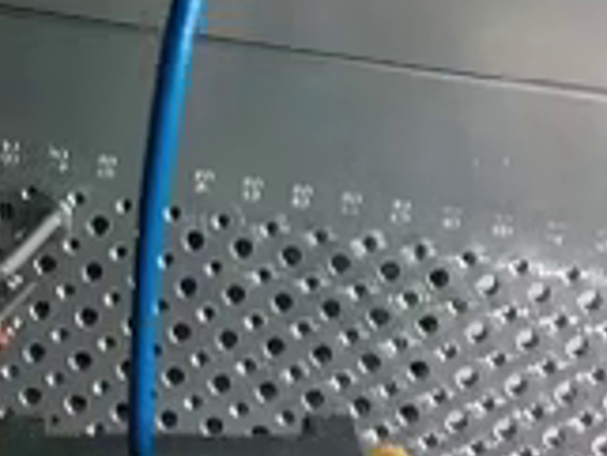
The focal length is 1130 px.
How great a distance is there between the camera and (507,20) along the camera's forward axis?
1.473 ft

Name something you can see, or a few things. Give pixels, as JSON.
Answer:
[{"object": "cable", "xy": [167, 156]}]

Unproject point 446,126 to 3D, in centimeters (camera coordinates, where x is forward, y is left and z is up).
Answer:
(45.7, -5.5, 3.9)

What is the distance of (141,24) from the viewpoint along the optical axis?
446mm

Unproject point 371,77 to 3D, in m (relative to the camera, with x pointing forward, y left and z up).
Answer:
(0.452, -0.026, 0.058)

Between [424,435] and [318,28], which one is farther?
[424,435]

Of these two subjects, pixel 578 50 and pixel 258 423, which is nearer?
pixel 578 50

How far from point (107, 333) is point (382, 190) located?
128mm

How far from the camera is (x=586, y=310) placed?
474mm

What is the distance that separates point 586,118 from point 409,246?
8.2 cm

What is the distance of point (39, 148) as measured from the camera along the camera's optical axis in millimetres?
455

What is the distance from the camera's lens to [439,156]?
0.460 m

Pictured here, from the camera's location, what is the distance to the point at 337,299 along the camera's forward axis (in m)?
0.471

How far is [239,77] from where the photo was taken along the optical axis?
45.1 cm

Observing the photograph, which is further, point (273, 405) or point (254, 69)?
point (273, 405)

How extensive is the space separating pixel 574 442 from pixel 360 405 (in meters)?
0.089

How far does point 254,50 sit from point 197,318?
0.111 m

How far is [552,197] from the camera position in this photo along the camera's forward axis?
464 millimetres
